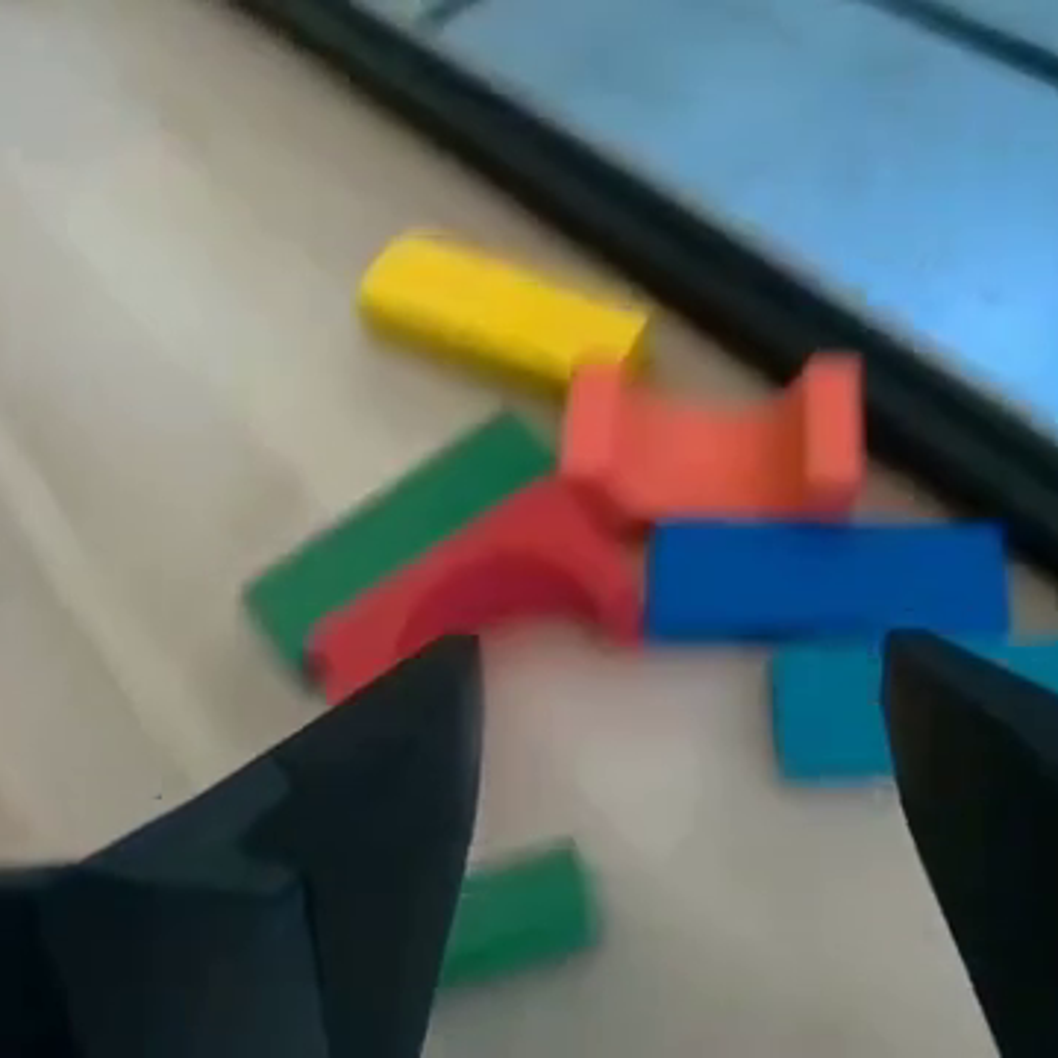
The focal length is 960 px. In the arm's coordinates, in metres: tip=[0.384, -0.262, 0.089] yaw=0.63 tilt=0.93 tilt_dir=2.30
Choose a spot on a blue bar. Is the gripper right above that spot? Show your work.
Blue bar: at (824, 574)
Spot straight below the gripper: (706, 881)
Error right in the picture ≈ 0.028 m
Error up in the picture ≈ 0.057 m
Picture right, in the arm's axes = (cos(yaw), sin(yaw)) = (cos(0.63), sin(0.63)) = (0.808, 0.589)
Picture up, in the arm's axes = (-sin(yaw), cos(yaw)) = (-0.589, 0.808)
Move = error right · picture right + error up · picture up = 0.028 · (0.808, 0.589) + 0.057 · (-0.589, 0.808) = (-0.011, 0.063) m
Goal = tip + move = (0.384, -0.262) + (-0.011, 0.063) = (0.373, -0.199) m
Length of the move = √((-0.011)² + 0.063²) = 0.064 m
Lined up (within 0.02 m)? 0.064 ≥ 0.02, so no
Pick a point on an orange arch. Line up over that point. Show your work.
Orange arch: at (718, 442)
Spot straight below the gripper: (706, 881)
Error right in the picture ≈ 0.009 m
Error up in the picture ≈ 0.090 m
Picture right, in the arm's axes = (cos(yaw), sin(yaw)) = (cos(0.63), sin(0.63)) = (0.808, 0.589)
Picture up, in the arm's axes = (-sin(yaw), cos(yaw)) = (-0.589, 0.808)
Move = error right · picture right + error up · picture up = 0.009 · (0.808, 0.589) + 0.090 · (-0.589, 0.808) = (-0.046, 0.078) m
Goal = tip + move = (0.384, -0.262) + (-0.046, 0.078) = (0.338, -0.184) m
Length of the move = √((-0.046)² + 0.078²) = 0.091 m
Lined up already (within 0.02 m)? 0.091 ≥ 0.02, so no
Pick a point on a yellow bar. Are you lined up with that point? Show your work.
Yellow bar: at (501, 310)
Spot straight below the gripper: (706, 881)
Error right in the picture ≈ -0.043 m
Error up in the picture ≈ 0.135 m
Picture right, in the arm's axes = (cos(yaw), sin(yaw)) = (cos(0.63), sin(0.63)) = (0.808, 0.589)
Picture up, in the arm's axes = (-sin(yaw), cos(yaw)) = (-0.589, 0.808)
Move = error right · picture right + error up · picture up = -0.043 · (0.808, 0.589) + 0.135 · (-0.589, 0.808) = (-0.114, 0.084) m
Goal = tip + move = (0.384, -0.262) + (-0.114, 0.084) = (0.270, -0.178) m
Length of the move = √((-0.114)² + 0.084²) = 0.142 m
Lined up (within 0.02 m)? 0.142 ≥ 0.02, so no
